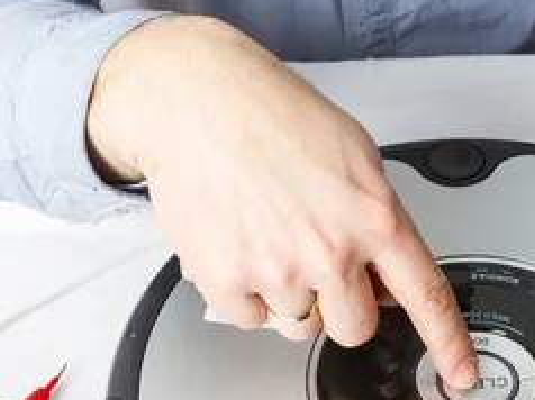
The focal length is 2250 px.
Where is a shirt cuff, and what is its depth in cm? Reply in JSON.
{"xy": [68, 113], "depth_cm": 109.5}
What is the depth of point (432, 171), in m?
1.13
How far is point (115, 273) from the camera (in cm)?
116.4
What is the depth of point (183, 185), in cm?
101.8
